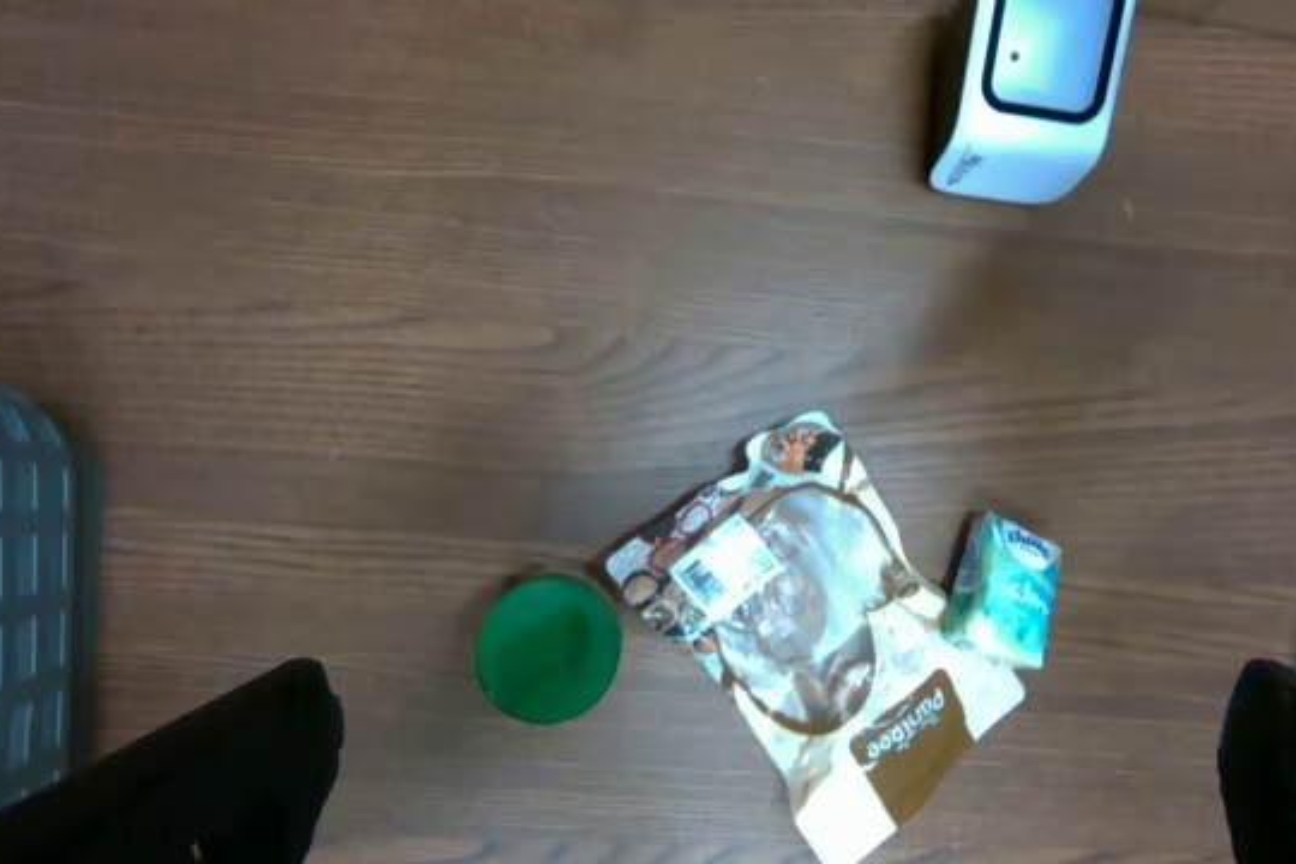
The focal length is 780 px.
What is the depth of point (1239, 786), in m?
0.09
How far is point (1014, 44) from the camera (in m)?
0.42
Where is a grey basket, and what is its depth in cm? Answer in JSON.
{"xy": [30, 476], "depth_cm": 34.5}
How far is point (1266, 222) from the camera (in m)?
0.52
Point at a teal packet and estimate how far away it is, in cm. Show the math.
Position in the image: (997, 625)
Edge pixels: (990, 653), (1024, 528)
Apparent size = sqrt((1024 - 990)^2 + (653 - 528)^2) = 130 px
True size ≈ 7.3 cm
Depth = focal length * true size / apparent size = 780 * 7.3 / 130 = 43.8 cm
